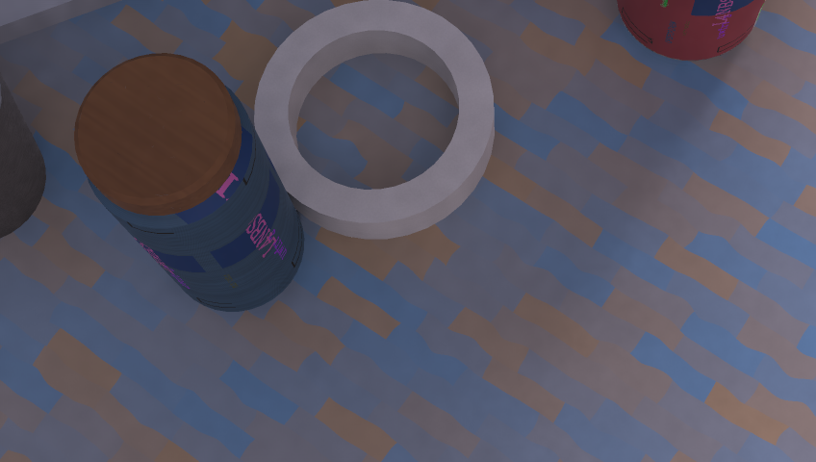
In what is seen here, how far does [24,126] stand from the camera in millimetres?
560

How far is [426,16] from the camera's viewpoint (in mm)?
582

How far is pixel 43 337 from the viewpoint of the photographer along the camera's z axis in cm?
57.6

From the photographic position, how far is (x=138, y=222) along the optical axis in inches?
17.80

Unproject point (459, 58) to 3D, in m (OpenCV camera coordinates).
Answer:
(0.023, -0.077, 0.575)

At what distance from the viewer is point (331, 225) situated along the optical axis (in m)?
0.571

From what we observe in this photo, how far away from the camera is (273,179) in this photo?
50.0 cm

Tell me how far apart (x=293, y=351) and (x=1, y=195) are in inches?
5.54

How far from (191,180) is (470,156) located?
16.1 centimetres

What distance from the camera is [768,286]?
1.830 ft

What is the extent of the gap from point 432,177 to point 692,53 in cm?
13.1

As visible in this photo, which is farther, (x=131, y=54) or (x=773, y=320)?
(x=131, y=54)

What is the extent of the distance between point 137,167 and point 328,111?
17.3 centimetres

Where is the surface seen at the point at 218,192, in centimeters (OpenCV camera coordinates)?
(-6.6, -1.4, 45.1)

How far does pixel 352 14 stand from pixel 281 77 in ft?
0.142

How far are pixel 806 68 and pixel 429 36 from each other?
0.172 meters

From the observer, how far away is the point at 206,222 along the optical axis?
457mm

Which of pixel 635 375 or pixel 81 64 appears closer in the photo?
pixel 635 375

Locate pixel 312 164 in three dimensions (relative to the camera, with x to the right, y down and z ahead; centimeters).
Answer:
(-4.4, -3.1, 59.1)

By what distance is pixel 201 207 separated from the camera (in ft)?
1.476
